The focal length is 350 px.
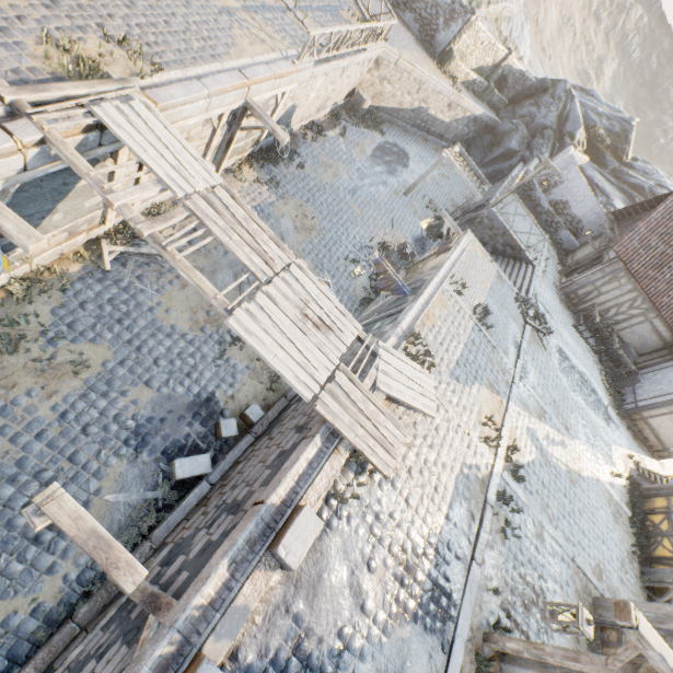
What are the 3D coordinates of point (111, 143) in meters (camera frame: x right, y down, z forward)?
(-4.28, -3.65, 6.66)

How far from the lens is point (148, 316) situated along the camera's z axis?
8659mm

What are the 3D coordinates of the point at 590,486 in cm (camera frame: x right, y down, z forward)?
(849, 503, 1174)

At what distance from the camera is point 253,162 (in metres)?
13.5

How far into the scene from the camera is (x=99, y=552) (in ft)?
12.7

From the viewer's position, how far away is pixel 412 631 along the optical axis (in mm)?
5744

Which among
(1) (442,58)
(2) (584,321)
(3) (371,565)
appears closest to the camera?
(3) (371,565)

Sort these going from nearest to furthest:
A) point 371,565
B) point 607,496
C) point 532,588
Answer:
point 371,565 → point 532,588 → point 607,496

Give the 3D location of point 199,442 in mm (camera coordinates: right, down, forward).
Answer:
(-3197, 2492, 8124)

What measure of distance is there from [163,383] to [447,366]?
286 inches

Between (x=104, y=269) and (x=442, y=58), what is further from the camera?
(x=442, y=58)

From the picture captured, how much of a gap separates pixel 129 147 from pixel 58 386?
484 centimetres

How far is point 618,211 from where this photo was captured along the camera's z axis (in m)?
20.4

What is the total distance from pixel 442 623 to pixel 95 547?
19.0 ft

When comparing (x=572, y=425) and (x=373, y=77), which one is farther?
(x=373, y=77)

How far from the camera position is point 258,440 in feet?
27.3

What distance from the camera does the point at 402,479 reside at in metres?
7.00

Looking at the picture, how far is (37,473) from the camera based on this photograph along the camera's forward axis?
6.27 m

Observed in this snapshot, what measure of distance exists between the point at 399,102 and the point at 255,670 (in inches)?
1062

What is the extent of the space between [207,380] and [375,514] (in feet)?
17.1

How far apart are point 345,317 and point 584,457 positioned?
35.6 feet

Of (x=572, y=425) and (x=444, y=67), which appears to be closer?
(x=572, y=425)

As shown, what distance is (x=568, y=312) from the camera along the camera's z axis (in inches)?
732
